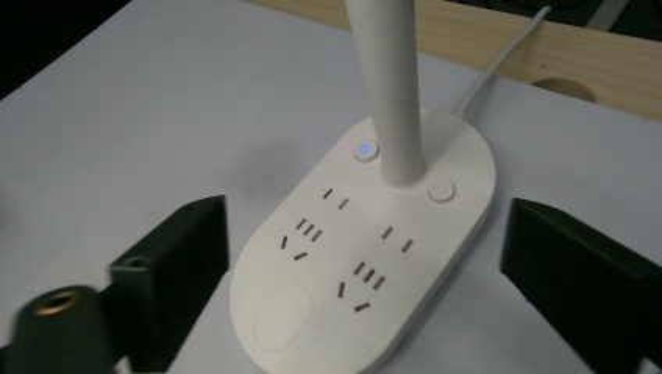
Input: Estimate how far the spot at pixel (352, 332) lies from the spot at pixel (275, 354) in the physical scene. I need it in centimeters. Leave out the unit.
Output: 3.9
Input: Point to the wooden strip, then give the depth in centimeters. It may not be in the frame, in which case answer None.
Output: (547, 53), 27.6 cm
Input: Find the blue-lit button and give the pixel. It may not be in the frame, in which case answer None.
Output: (364, 150)
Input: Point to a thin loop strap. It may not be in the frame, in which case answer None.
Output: None
